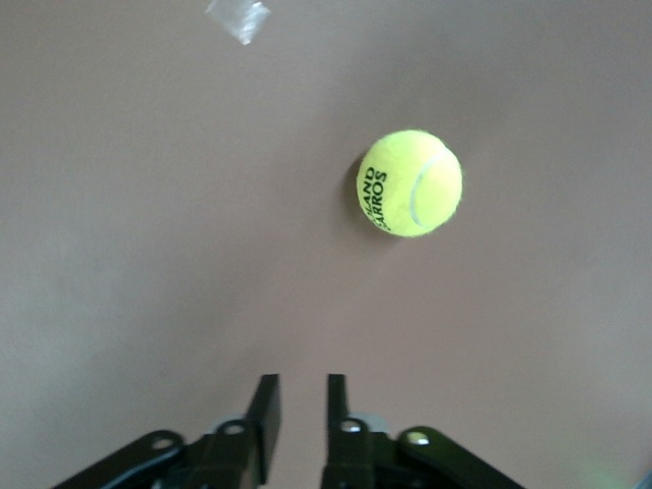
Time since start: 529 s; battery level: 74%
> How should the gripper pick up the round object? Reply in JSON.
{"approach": "from above, with the fingers open on either side", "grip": "gentle but firm, around the middle", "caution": "it may roll if nudged"}
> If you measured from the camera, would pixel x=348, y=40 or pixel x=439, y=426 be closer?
Pixel x=348, y=40 is closest.
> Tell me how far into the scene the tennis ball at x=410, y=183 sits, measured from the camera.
Approximately 232 millimetres.
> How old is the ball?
The photo can't show how old the ball is.
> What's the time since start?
The time since start is 529 s.
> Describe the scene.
A yellow-green tennis ball with black lettering rests on a plain greyish surface. A small piece of clear, shiny material is at the top edge, and two black gripper fingers reach in from the bottom.
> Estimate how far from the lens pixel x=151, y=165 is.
I'd say 252 millimetres.
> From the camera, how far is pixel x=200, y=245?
Close to 273 millimetres.
